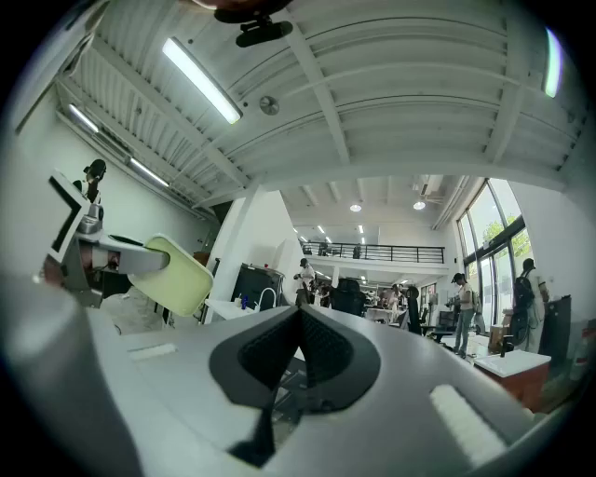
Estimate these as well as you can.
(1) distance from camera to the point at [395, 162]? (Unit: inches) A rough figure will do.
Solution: 49 in
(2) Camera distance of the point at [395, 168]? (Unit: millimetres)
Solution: 1286 mm
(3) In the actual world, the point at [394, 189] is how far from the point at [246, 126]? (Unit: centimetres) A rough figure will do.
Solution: 622 cm
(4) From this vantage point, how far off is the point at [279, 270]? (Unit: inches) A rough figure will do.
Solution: 114 in
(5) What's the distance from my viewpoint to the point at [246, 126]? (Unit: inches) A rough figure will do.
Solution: 57 in
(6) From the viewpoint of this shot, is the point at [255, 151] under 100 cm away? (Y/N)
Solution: N
